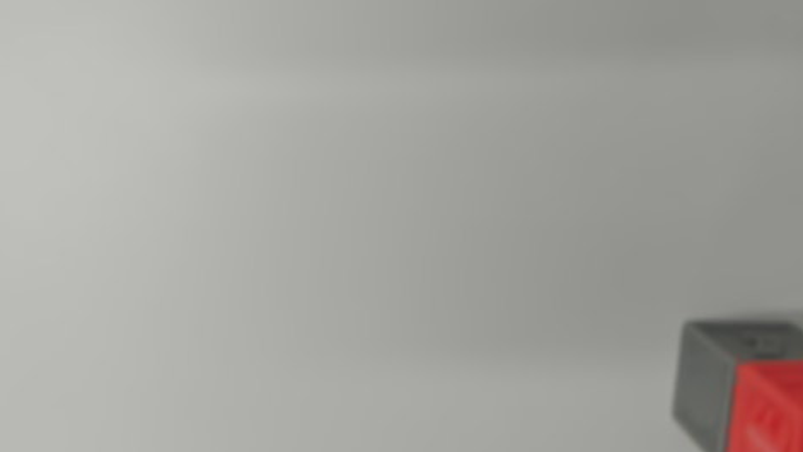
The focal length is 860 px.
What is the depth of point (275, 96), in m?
0.418
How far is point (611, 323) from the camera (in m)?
0.446
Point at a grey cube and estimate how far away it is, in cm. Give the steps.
Location: (715, 345)
Endpoints: (679, 422), (767, 320)
Apparent size = √((767 - 679)² + (422 - 320)²) = 135 px
Physical size ≈ 6.8 cm
Depth = focal length · physical size / apparent size = 860 · 6.8 / 135 = 43.3 cm
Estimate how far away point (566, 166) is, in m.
0.425
